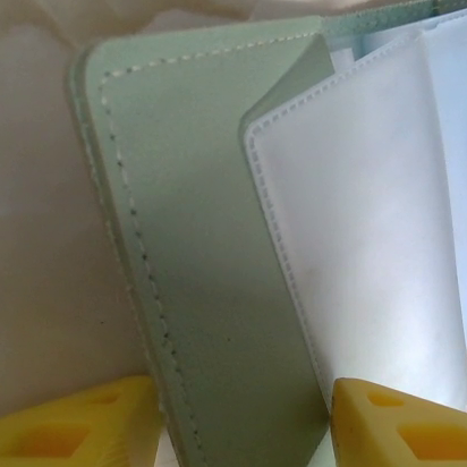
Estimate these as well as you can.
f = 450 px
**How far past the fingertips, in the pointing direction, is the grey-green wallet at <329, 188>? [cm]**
1.4

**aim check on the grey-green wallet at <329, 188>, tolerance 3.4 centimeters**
No.

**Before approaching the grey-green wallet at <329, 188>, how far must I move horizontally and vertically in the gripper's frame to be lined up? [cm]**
1.6 to the right, 4.1 up

